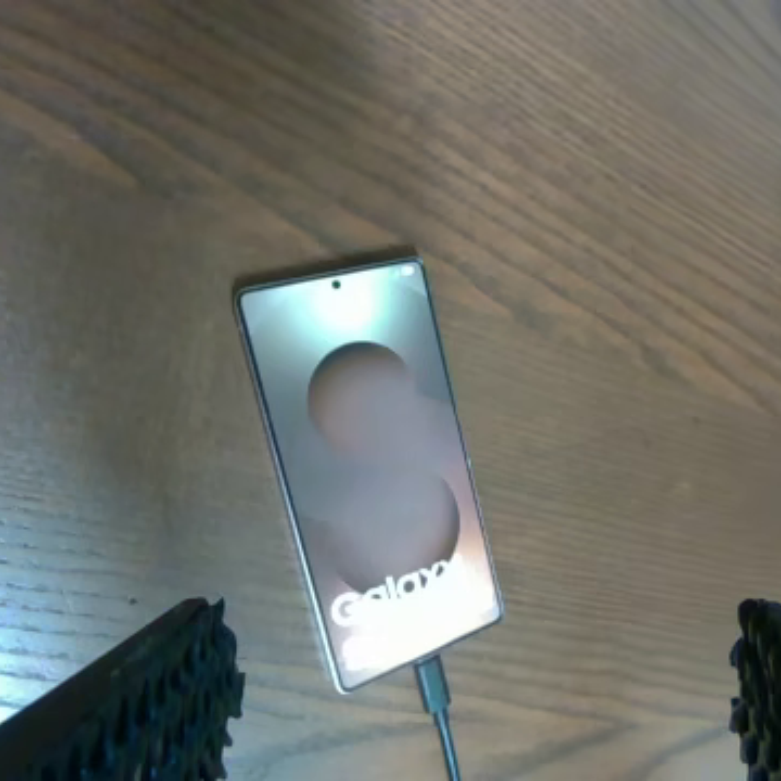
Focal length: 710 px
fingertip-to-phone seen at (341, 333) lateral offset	6.1 cm to the left
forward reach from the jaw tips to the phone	18.5 cm
